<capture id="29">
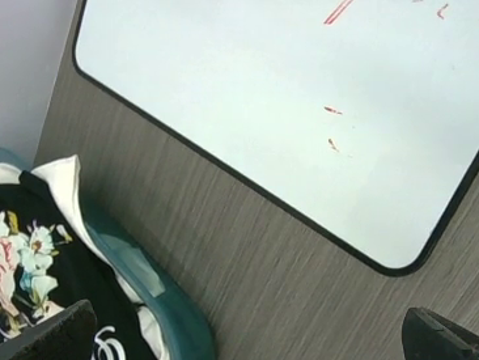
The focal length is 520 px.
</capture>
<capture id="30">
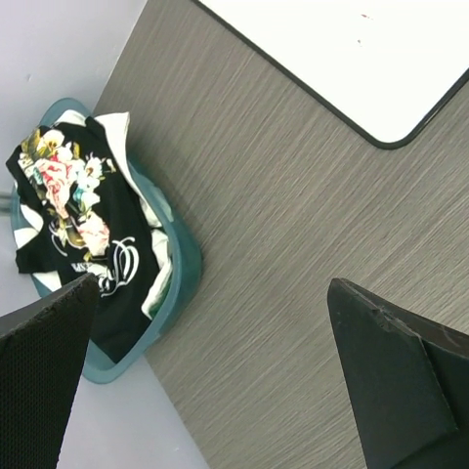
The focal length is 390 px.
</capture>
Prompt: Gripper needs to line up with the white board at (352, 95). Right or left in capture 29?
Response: right

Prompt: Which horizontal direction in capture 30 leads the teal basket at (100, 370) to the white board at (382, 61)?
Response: right

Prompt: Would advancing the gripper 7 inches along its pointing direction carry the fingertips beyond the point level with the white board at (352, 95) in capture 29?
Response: nope

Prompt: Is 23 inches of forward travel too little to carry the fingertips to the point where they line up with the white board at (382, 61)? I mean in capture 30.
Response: nope

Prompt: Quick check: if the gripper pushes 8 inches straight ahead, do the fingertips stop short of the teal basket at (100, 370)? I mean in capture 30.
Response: nope

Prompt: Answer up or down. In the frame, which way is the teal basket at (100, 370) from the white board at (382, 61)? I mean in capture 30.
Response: down

